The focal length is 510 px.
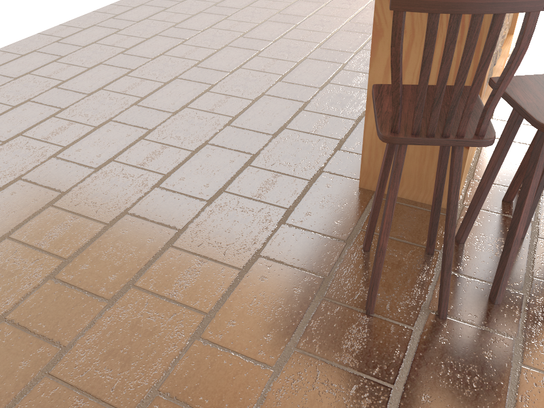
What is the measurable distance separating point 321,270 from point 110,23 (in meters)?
4.29

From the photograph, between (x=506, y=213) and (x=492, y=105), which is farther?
(x=506, y=213)

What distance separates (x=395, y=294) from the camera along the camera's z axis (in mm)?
2266

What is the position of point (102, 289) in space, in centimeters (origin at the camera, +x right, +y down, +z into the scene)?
(-77, 39, 235)

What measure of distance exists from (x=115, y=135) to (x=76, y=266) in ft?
4.23

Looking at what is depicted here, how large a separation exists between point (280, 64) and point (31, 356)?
3.16m

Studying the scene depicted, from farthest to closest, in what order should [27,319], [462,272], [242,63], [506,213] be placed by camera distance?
[242,63] > [506,213] > [462,272] > [27,319]

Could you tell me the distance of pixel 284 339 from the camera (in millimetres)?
2090

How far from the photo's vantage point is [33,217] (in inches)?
110

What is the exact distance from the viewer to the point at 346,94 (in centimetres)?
391

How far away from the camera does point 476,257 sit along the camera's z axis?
2435mm

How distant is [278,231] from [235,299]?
1.62ft

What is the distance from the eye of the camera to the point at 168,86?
413cm

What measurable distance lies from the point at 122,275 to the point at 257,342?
2.49 feet

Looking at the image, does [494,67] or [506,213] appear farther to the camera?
[494,67]

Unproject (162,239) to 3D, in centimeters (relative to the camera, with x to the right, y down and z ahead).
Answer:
(-56, 18, 261)

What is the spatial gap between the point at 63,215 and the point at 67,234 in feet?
0.59

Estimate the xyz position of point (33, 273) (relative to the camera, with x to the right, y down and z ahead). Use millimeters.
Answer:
(-1135, 331, 2442)

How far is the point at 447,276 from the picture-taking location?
2.04m

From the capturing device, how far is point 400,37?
4.72ft

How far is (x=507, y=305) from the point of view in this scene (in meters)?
2.19

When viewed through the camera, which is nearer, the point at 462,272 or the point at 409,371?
the point at 409,371

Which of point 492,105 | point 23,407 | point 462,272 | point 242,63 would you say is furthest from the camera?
point 242,63
